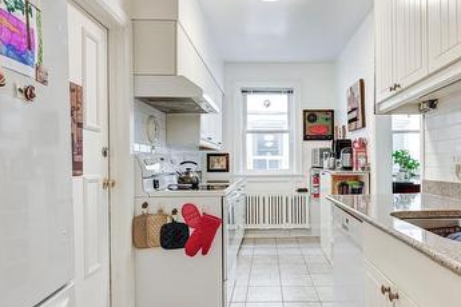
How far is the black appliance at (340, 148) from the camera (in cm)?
407.4
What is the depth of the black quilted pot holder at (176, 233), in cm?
231.3
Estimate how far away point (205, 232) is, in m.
2.324
